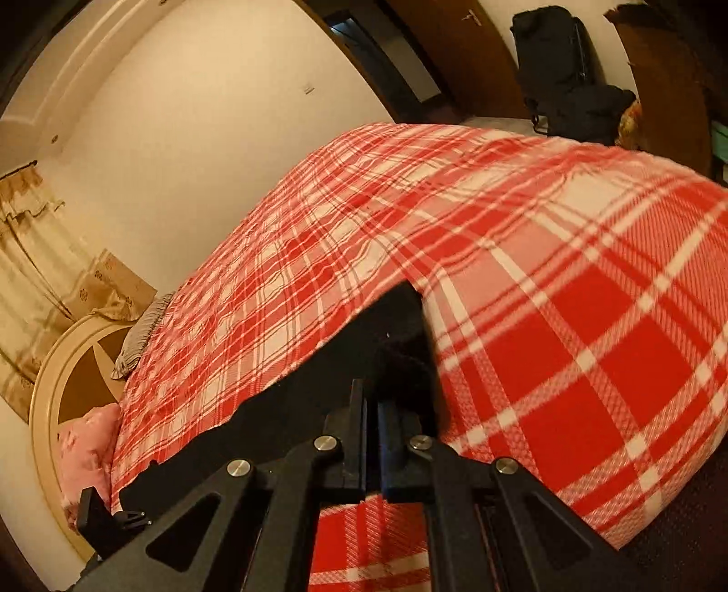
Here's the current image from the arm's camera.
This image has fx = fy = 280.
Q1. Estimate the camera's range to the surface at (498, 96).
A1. 1603 mm.

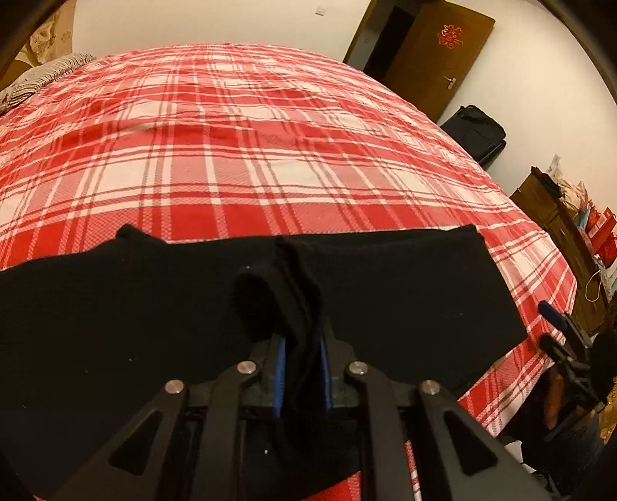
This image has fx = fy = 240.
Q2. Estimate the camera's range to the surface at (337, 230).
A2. 192 mm.

